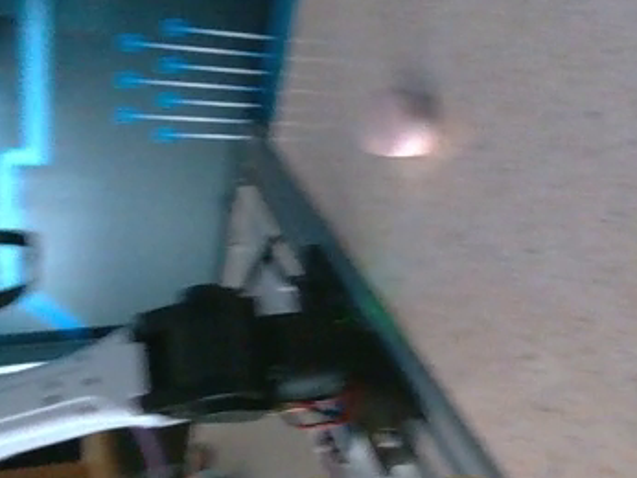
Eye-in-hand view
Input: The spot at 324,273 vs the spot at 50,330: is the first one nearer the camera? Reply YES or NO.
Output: YES.
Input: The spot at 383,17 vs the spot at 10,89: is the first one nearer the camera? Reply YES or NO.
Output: YES.
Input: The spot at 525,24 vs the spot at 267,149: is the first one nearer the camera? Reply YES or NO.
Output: YES.
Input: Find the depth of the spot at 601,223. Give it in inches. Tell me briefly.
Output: 12.2 inches or so.
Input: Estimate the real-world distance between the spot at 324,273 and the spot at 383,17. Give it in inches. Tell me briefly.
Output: 7.9 inches
